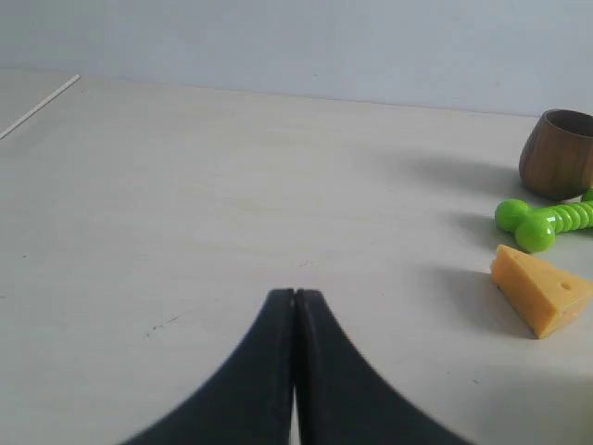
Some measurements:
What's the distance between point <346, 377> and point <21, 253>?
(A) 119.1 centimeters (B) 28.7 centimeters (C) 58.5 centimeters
B

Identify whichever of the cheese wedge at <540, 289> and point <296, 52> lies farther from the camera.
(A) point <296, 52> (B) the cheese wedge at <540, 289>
A

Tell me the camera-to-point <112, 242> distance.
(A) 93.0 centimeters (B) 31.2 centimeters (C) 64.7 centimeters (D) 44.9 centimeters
B

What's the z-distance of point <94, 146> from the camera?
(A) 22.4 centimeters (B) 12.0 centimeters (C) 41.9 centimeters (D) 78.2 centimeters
C

